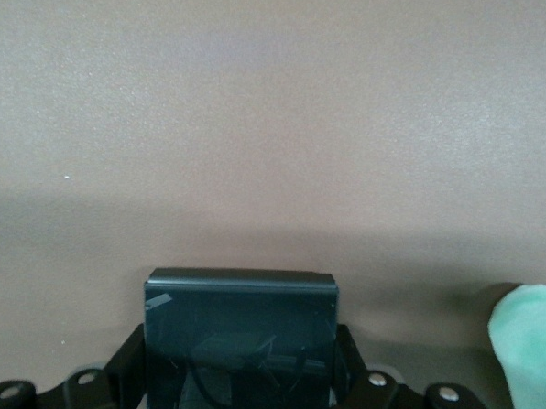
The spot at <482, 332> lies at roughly 153 millimeters from the camera.
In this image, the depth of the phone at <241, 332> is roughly 134 millimeters.
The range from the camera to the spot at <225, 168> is 144 millimeters.
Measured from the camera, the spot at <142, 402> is 150 millimeters away.
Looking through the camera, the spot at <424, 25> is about 143 millimeters away.
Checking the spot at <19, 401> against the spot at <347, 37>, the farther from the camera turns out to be the spot at <347, 37>.
